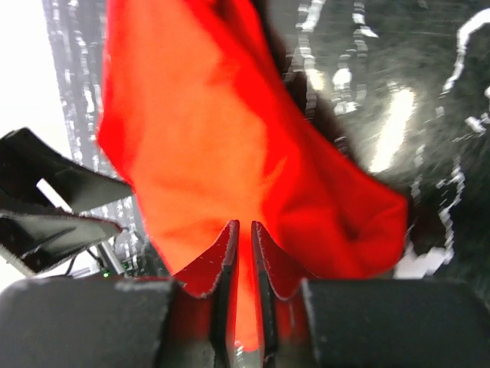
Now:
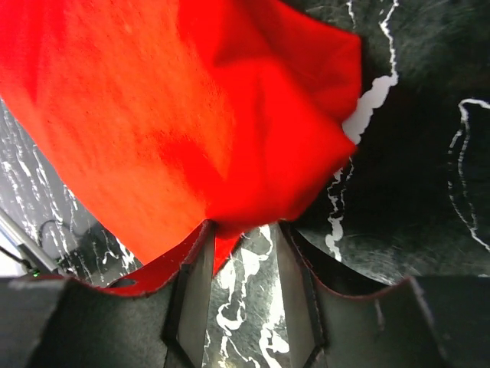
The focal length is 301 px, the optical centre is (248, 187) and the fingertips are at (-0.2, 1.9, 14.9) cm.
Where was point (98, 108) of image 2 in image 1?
[186, 193]
